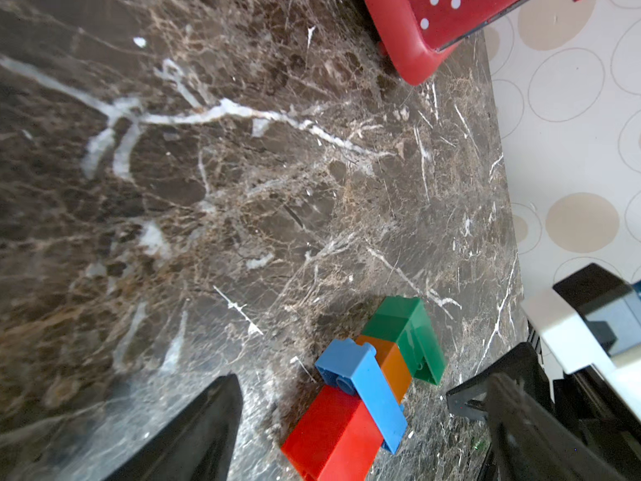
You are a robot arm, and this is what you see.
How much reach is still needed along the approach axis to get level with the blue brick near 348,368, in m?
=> Still 0.04 m.
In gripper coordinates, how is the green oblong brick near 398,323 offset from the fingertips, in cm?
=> Shift 3 cm right, 5 cm down and 8 cm forward.
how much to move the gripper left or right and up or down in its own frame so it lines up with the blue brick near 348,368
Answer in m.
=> To center the blue brick near 348,368 on the tool axis, the gripper moves 0.01 m left and 0.04 m down.
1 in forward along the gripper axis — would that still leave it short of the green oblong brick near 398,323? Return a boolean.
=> true
